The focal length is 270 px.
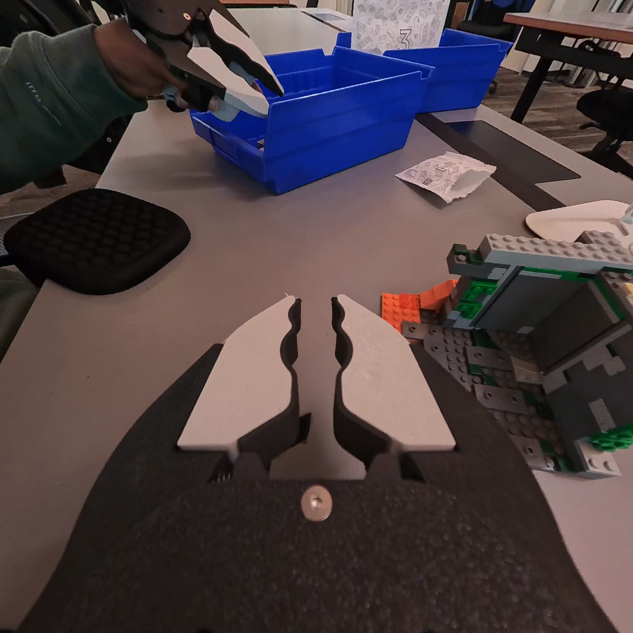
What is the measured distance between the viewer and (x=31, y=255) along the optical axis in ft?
0.826

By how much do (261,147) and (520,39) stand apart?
214.0cm

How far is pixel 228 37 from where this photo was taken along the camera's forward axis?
275mm

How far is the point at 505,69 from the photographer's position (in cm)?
397.7

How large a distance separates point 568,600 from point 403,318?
19.3 centimetres

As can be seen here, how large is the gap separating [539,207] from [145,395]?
18.94 inches

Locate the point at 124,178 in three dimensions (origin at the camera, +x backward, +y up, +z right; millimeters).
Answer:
(-379, 197, -274)

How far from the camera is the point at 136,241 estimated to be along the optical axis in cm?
26.2

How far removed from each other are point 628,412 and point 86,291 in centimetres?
38.5

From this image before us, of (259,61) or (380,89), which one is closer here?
(259,61)

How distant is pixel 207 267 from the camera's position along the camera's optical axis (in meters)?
0.269

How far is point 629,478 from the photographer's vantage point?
0.159 m

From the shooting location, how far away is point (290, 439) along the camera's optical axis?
77mm

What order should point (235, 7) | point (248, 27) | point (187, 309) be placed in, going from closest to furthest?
point (187, 309) → point (248, 27) → point (235, 7)

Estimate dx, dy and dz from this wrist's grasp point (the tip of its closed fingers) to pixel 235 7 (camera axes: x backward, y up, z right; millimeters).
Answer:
(-1825, 2283, -600)

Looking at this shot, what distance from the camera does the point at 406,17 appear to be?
1.766 feet

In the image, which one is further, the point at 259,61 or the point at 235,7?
the point at 235,7

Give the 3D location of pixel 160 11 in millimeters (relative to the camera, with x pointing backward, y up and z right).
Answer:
(-242, 278, -142)

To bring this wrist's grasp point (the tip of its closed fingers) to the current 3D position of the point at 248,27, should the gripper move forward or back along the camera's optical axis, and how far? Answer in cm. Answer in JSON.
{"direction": "forward", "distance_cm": 77.7}

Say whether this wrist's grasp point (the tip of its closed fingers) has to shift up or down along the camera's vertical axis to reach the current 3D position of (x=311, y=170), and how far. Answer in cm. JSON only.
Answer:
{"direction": "up", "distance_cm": 18.9}

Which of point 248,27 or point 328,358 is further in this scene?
point 248,27

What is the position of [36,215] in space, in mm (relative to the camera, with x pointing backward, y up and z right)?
(-291, 111, -307)

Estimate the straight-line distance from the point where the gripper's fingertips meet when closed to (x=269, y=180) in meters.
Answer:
0.258

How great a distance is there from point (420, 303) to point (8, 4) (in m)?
1.376

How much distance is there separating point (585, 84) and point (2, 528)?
19.387 ft

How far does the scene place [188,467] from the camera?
5.9 centimetres

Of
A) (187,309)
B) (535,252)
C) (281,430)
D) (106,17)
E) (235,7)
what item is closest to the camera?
(281,430)
